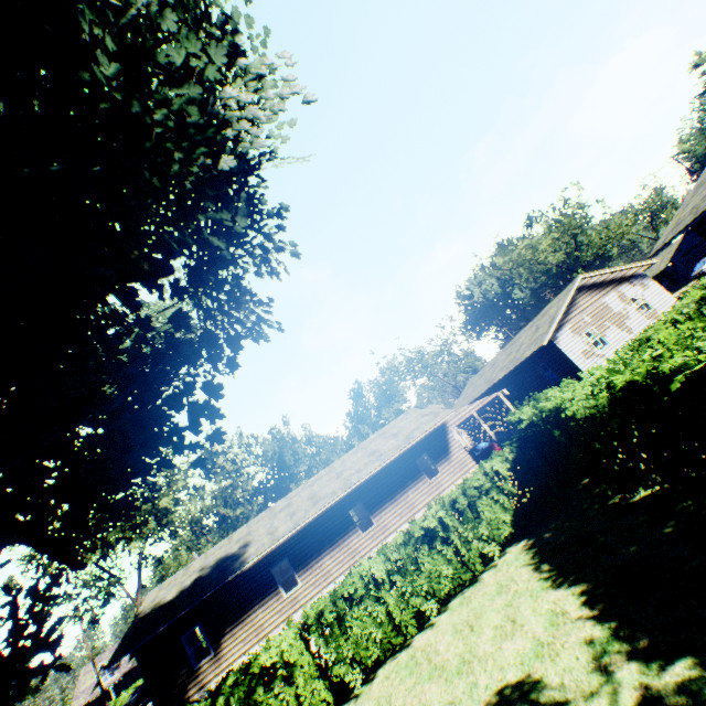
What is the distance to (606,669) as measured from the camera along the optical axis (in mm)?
5062

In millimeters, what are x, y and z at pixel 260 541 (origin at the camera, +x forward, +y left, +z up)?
(19703, 5141, -10498)

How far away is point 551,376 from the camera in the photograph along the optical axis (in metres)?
33.0

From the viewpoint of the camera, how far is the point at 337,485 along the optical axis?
2111 cm

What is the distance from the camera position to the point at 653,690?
4379 millimetres

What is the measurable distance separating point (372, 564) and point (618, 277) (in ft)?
87.9

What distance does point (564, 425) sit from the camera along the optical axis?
8781 millimetres

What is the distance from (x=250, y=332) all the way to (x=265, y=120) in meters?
5.47

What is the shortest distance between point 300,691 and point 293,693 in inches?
12.0

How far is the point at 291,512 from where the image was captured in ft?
69.8

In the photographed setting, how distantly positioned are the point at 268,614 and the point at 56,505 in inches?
494

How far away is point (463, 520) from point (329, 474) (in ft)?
47.6

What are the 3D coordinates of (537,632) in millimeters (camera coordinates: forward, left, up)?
(6688, -3500, -5298)

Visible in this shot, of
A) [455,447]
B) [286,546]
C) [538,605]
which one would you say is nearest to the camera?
[538,605]

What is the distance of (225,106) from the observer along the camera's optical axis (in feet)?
28.8

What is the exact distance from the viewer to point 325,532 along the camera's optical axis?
1989 centimetres

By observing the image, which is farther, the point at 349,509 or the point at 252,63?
the point at 349,509

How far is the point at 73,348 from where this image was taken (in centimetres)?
666

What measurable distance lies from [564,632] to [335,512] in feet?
50.8

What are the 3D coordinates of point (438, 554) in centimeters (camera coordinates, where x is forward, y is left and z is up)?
(1059, -256, -604)

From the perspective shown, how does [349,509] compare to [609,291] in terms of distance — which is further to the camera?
[609,291]

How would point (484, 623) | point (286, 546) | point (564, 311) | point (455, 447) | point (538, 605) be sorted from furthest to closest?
point (564, 311) > point (455, 447) > point (286, 546) > point (484, 623) > point (538, 605)

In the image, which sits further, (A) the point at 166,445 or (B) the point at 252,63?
(A) the point at 166,445
